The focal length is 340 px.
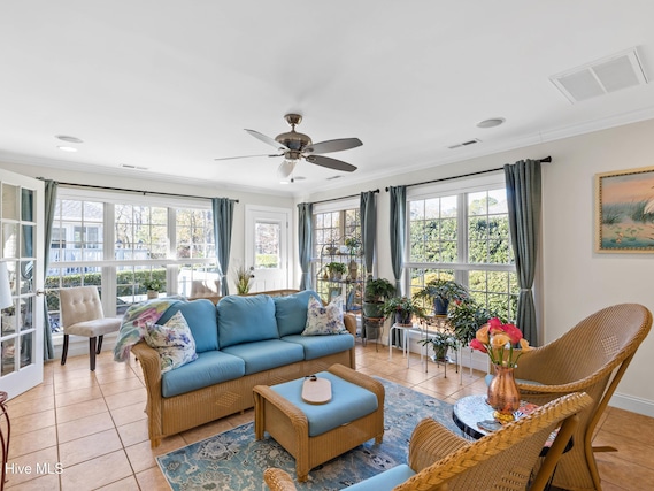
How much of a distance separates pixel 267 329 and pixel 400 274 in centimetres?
217

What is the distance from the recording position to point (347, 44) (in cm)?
194

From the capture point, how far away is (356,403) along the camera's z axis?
229 cm

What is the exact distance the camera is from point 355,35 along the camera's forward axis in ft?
6.11

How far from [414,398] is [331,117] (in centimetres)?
270

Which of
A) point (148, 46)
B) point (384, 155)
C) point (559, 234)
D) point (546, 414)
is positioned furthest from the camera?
point (384, 155)

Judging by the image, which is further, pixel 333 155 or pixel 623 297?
pixel 333 155

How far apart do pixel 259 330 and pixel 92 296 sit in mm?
2601

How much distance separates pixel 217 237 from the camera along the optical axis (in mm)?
5715

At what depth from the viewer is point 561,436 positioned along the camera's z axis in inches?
40.3

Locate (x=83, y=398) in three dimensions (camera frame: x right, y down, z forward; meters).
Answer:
(-2.31, 1.44, 3.24)

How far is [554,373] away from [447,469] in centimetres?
211

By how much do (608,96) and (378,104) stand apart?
5.68 ft

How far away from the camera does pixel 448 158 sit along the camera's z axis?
4.30 metres

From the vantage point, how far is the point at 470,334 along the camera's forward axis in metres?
3.49

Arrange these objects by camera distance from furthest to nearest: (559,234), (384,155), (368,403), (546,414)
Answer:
(384,155) → (559,234) → (368,403) → (546,414)

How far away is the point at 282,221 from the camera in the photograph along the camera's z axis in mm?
6697

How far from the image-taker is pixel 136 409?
3.02m

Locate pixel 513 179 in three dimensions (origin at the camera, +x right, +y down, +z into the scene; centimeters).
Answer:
(199, -70, 367)

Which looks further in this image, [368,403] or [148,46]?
[368,403]

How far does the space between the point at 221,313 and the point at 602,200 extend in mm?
3705

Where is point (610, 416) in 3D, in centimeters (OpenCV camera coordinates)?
(241, 146, 292)

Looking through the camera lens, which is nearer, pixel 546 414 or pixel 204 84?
pixel 546 414
